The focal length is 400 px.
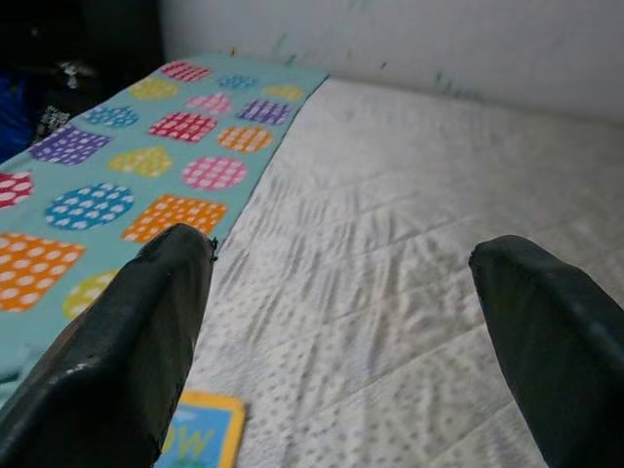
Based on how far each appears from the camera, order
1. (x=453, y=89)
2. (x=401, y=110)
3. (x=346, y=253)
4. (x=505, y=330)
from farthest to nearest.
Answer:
(x=453, y=89)
(x=401, y=110)
(x=346, y=253)
(x=505, y=330)

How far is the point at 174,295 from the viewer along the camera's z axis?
0.232 ft

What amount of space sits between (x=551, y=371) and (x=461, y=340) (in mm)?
487

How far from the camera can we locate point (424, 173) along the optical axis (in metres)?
0.865

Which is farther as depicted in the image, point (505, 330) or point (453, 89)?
point (453, 89)

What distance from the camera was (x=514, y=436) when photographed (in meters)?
0.425

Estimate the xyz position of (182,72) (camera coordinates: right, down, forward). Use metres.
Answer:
(-0.381, -0.473, 1.186)

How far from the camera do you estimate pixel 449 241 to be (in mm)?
684

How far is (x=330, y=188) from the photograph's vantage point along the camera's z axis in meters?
0.780

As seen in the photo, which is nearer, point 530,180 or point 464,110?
point 530,180

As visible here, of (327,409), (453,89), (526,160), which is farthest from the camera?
(453,89)

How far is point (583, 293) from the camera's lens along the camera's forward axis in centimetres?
6.8

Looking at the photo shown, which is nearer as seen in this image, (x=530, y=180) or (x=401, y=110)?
(x=530, y=180)

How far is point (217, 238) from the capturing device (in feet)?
2.086

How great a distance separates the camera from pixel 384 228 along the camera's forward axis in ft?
2.277

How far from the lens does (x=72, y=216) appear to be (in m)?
0.652

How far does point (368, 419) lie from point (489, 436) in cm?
13.0

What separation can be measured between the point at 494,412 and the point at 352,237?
0.323m

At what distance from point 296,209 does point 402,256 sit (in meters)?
0.205

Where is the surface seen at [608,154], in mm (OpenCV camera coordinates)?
(787, -205, 1054)

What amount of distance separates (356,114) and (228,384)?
84.1cm

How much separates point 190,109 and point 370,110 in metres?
0.487

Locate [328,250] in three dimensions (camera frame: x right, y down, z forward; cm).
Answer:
(2.7, 2.9, 63.5)
